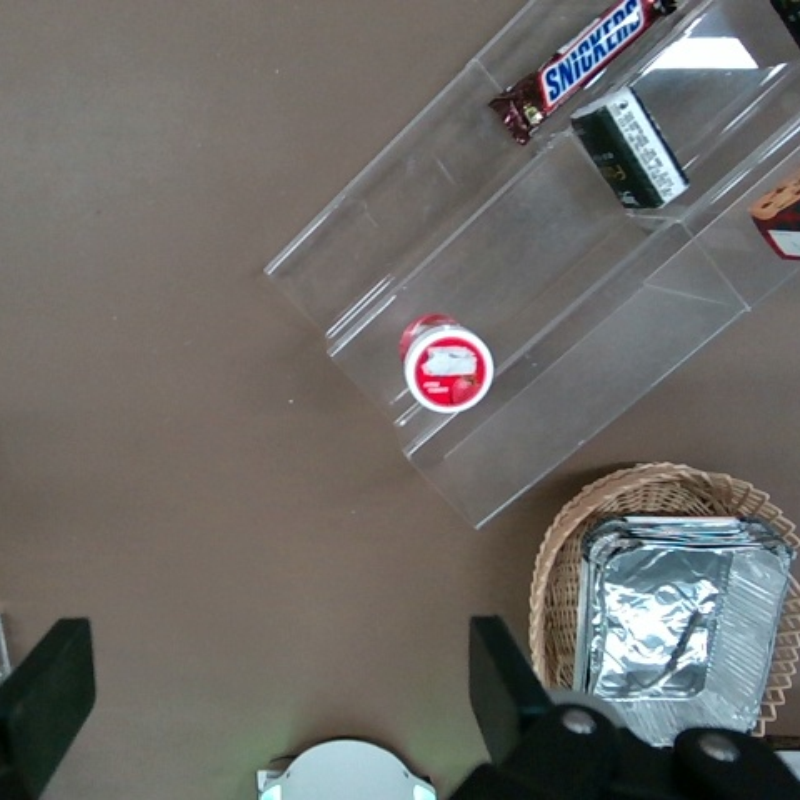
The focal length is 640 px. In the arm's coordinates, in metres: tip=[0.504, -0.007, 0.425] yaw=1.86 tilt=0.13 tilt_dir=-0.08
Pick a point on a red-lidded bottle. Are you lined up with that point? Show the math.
Red-lidded bottle: at (449, 365)
Going straight down, the gripper lands at: (335, 349)
Error right in the image ≈ 0.075 m
Error up in the image ≈ 0.011 m (measured parallel to the ground, though from here the point appears below the landing spot)
Image right, in the arm's axes = (cos(yaw), sin(yaw)) = (cos(1.86), sin(1.86)) = (-0.285, 0.958)
Image up, in the arm's axes = (-sin(yaw), cos(yaw)) = (-0.958, -0.285)
Move = error right × image right + error up × image up = 0.075 × (-0.285, 0.958) + 0.011 × (-0.958, -0.285) = (-0.032, 0.069) m
New position = tip + move = (0.504, -0.007) + (-0.032, 0.069) = (0.472, 0.062) m
Distance to move = √((-0.032)² + 0.069²) = 0.076 m
Lined up (within 0.02 m)? 0.076 ≥ 0.02, so no
